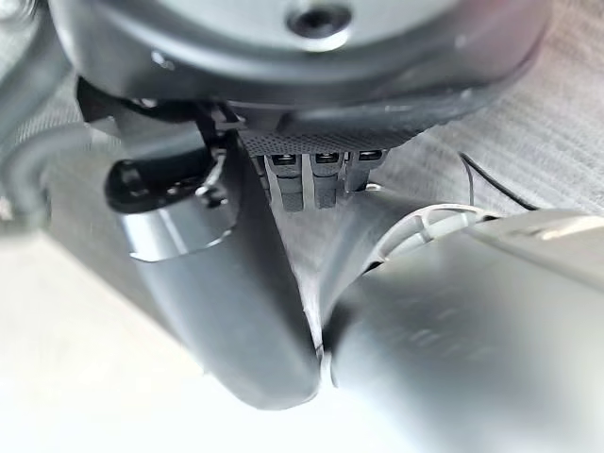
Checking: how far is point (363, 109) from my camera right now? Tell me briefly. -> Somewhere near 6 centimetres.
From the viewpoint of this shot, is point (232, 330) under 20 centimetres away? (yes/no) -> yes
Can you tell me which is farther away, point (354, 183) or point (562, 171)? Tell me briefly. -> I think point (562, 171).
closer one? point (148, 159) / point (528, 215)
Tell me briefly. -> That would be point (148, 159).
